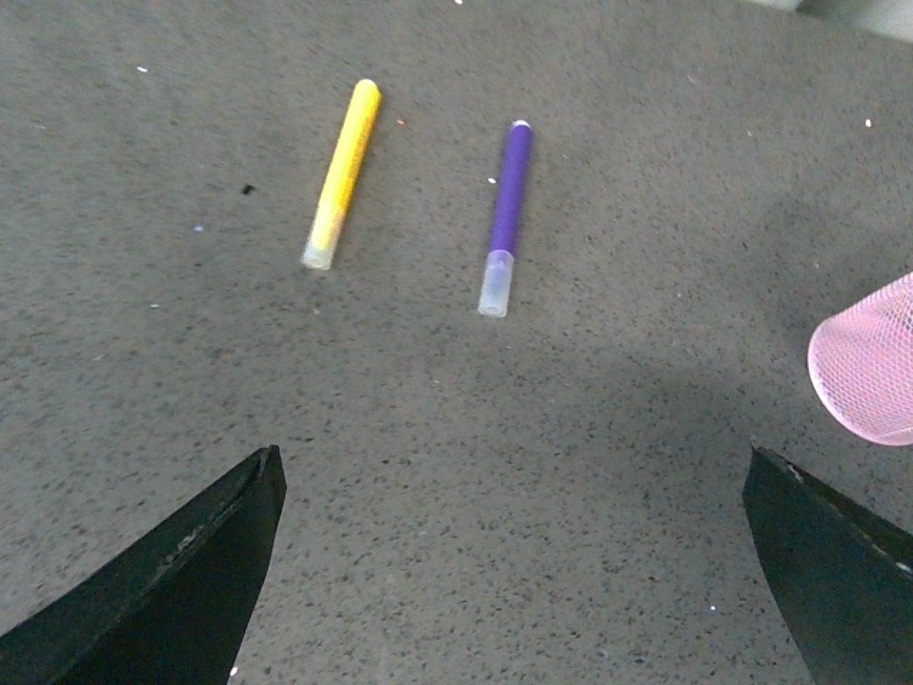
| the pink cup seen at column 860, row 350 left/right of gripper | right |
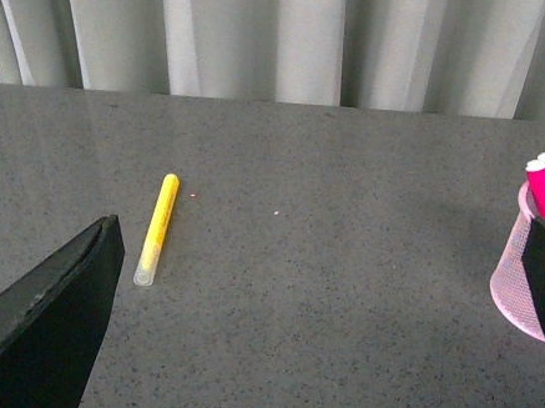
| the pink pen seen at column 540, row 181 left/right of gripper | right |
